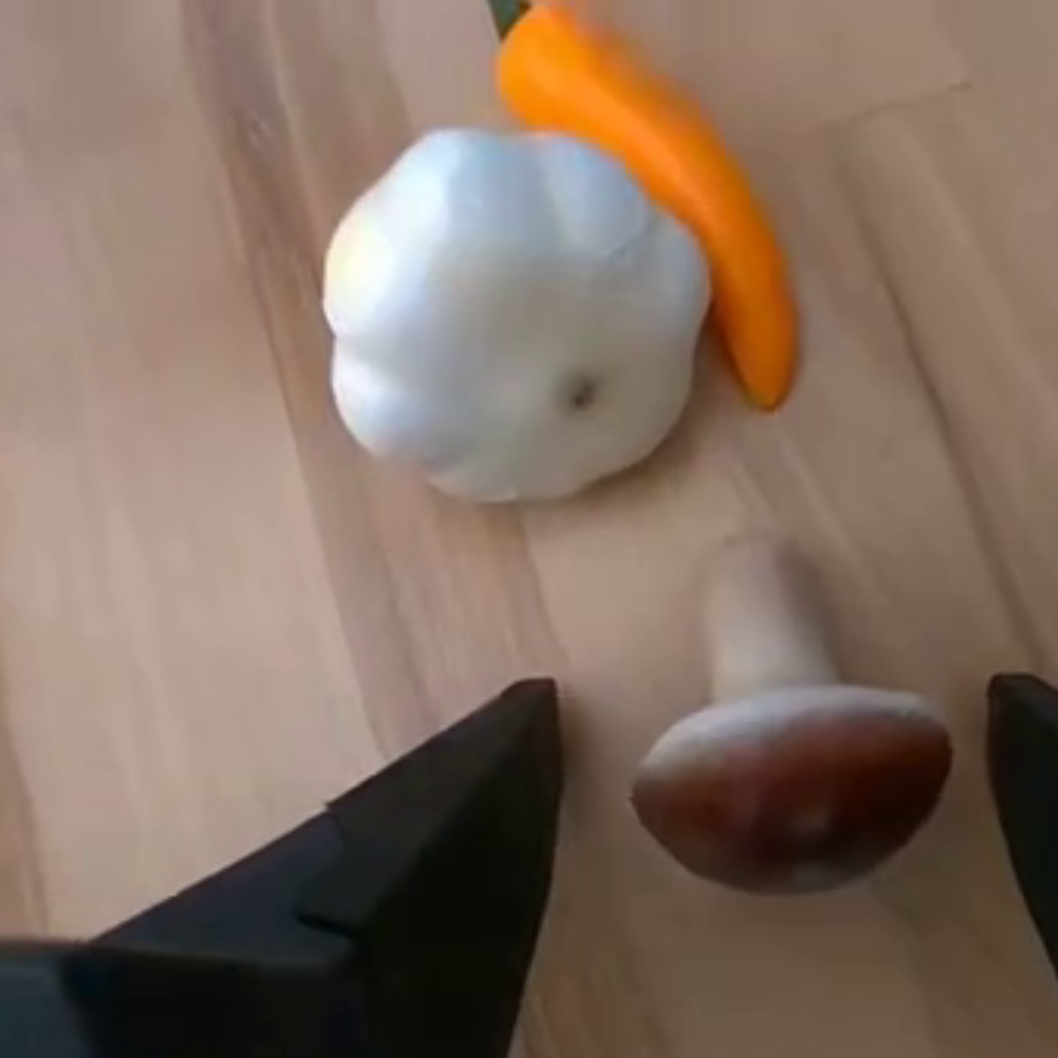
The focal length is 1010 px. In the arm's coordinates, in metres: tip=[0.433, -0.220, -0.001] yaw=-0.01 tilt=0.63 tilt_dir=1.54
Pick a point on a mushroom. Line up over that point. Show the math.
Mushroom: pixel (788, 732)
Where the gripper would land: (776, 745)
Gap right in the picture ≈ -0.002 m
Gap up in the picture ≈ -0.002 m
Picture right, in the arm's axes = (cos(yaw), sin(yaw)) = (cos(-0.01), sin(-0.01)) = (1.000, -0.010)
Picture up, in the arm's axes = (-sin(yaw), cos(yaw)) = (0.010, 1.000)
Move = gap right · picture right + gap up · picture up = -0.002 · (1.000, -0.010) + (-0.002) · (0.010, 1.000) = (-0.002, -0.002) m
Target = tip + move = (0.433, -0.220) + (-0.002, -0.002) = (0.431, -0.222) m
Length of the move = √((-0.002)² + (-0.002)²) = 0.003 m
Lined up before the move (within 0.02 m)? 0.003 < 0.02, so yes
